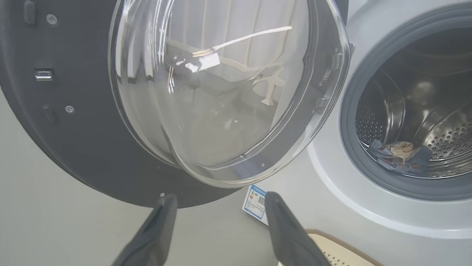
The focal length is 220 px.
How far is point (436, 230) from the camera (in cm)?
43.1
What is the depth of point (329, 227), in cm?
55.0
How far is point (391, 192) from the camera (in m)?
0.458
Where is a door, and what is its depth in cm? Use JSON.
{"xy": [117, 114], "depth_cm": 21.1}
